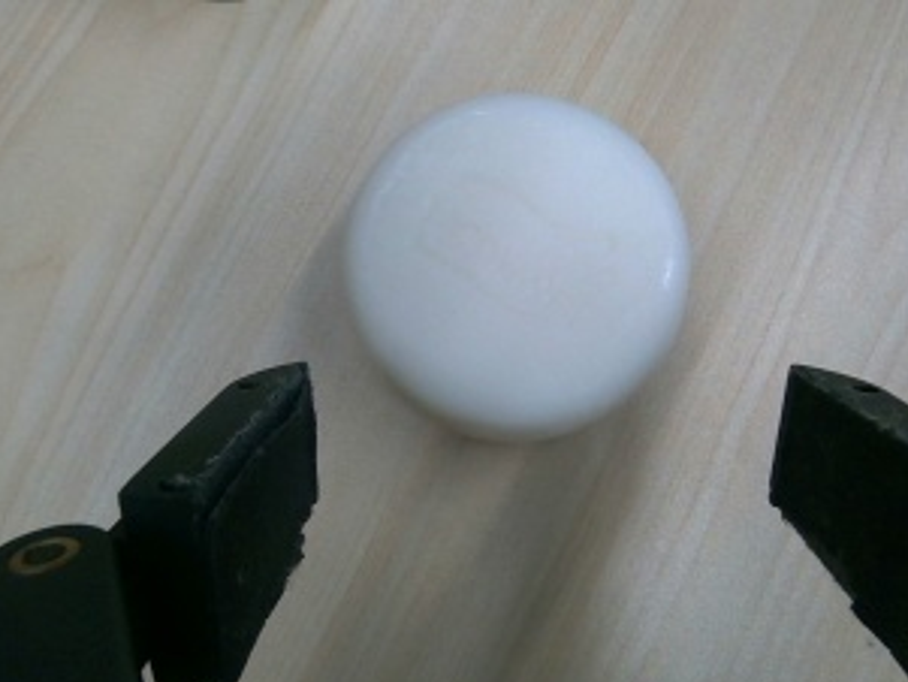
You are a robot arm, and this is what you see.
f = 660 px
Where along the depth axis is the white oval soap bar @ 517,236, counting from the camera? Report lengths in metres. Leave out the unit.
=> 0.12
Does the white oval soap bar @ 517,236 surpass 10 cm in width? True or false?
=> False.
